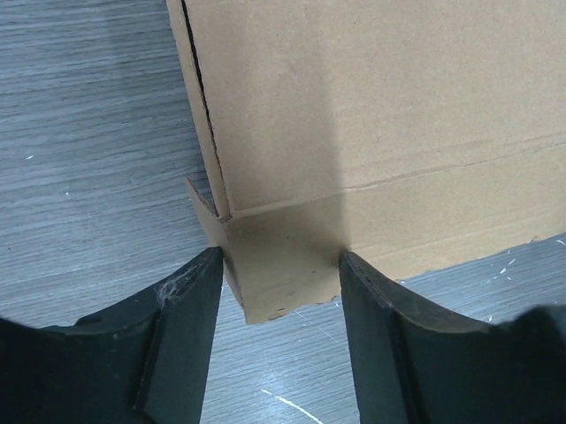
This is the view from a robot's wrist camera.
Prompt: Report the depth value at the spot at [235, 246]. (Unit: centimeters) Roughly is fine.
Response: 13 cm.

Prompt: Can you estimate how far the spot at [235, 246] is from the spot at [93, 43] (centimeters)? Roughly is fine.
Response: Approximately 11 cm.

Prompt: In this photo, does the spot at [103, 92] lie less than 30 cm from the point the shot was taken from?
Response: Yes.

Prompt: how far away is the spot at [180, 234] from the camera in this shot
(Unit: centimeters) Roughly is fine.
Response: Its depth is about 18 cm.

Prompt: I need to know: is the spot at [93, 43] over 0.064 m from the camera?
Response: Yes.

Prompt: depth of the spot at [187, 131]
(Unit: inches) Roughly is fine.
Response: Somewhere near 7 in.

